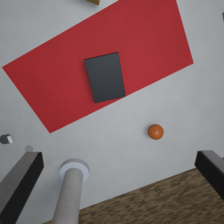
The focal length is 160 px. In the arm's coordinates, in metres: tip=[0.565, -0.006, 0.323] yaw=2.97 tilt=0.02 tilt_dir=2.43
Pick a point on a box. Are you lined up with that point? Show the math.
Box: at (105, 77)
Spot straight below the gripper: (103, 75)
Gap right in the picture ≈ 0.006 m
Gap up in the picture ≈ -0.003 m
Picture right, in the arm's axes = (cos(yaw), sin(yaw)) = (cos(2.97), sin(2.97)) = (-0.985, 0.171)
Picture up, in the arm's axes = (-sin(yaw), cos(yaw)) = (-0.171, -0.985)
Move = gap right × picture right + gap up × picture up = 0.006 × (-0.985, 0.171) + (-0.003) × (-0.171, -0.985) = (-0.005, 0.004) m
Target = tip + move = (0.565, -0.006) + (-0.005, 0.004) = (0.560, -0.002) m
Length of the move = √((-0.005)² + 0.004²) = 0.006 m
Lined up (within 0.02 m)? 0.006 < 0.02, so yes
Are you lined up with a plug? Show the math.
Plug: at (6, 139)
Spot straight below the gripper: (103, 75)
Gap right in the picture ≈ -0.257 m
Gap up in the picture ≈ -0.171 m
Picture right, in the arm's axes = (cos(yaw), sin(yaw)) = (cos(2.97), sin(2.97)) = (-0.985, 0.171)
Picture up, in the arm's axes = (-sin(yaw), cos(yaw)) = (-0.171, -0.985)
Move = gap right × picture right + gap up × picture up = -0.257 × (-0.985, 0.171) + (-0.171) × (-0.171, -0.985) = (0.282, 0.124) m
Target = tip + move = (0.565, -0.006) + (0.282, 0.124) = (0.847, 0.118) m
Length of the move = √(0.282² + 0.124²) = 0.308 m
Lined up (within 0.02 m)? 0.308 ≥ 0.02, so no
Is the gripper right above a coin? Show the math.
Coin: at (28, 148)
Spot straight below the gripper: (103, 75)
Gap right in the picture ≈ -0.212 m
Gap up in the picture ≈ -0.212 m
Picture right, in the arm's axes = (cos(yaw), sin(yaw)) = (cos(2.97), sin(2.97)) = (-0.985, 0.171)
Picture up, in the arm's axes = (-sin(yaw), cos(yaw)) = (-0.171, -0.985)
Move = gap right × picture right + gap up × picture up = -0.212 × (-0.985, 0.171) + (-0.212) × (-0.171, -0.985) = (0.245, 0.173) m
Target = tip + move = (0.565, -0.006) + (0.245, 0.173) = (0.810, 0.167) m
Length of the move = √(0.245² + 0.173²) = 0.300 m
Lined up (within 0.02 m)? 0.300 ≥ 0.02, so no
